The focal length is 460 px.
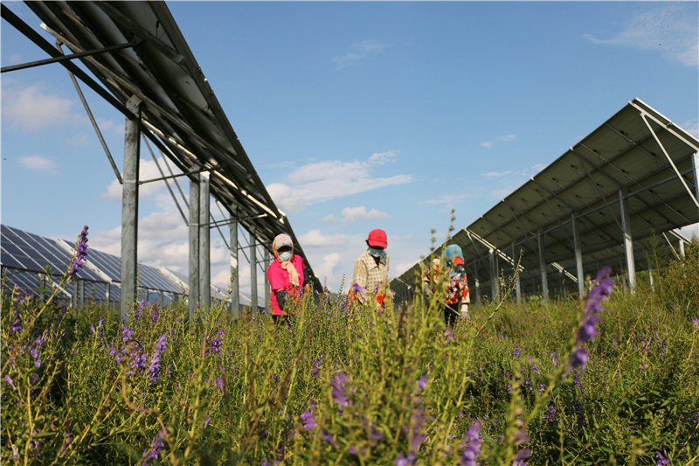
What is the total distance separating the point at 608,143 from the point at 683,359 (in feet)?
36.6

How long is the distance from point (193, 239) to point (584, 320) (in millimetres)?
10036

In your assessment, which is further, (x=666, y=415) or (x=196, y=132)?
(x=196, y=132)

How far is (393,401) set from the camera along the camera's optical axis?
3.44ft

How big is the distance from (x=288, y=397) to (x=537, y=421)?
65.4 inches

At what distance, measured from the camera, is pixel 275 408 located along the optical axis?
4.61 feet

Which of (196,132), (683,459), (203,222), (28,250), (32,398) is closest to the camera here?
(32,398)

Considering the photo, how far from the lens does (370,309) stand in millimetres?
1476

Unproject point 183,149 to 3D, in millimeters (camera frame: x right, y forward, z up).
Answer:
(-3421, 9531, 1706)

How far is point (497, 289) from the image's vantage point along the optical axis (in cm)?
276

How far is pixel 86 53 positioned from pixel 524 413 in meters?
5.23

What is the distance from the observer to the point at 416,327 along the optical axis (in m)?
1.26

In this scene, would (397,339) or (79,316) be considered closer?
(397,339)

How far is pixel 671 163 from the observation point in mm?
10766

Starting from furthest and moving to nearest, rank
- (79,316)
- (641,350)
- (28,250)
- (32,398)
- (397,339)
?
1. (28,250)
2. (79,316)
3. (641,350)
4. (32,398)
5. (397,339)

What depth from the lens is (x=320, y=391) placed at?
244cm

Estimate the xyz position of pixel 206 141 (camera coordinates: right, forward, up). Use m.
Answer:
(-2.35, 7.63, 1.51)

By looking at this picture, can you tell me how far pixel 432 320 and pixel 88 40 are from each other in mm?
6856

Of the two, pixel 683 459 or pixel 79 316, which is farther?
pixel 79 316

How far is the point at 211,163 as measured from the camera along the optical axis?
10.0 meters

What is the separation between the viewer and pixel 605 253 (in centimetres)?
2302

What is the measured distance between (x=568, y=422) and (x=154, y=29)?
5.16 metres

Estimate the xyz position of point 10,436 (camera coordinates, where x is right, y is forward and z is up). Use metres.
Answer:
(-1.07, 1.46, -0.64)
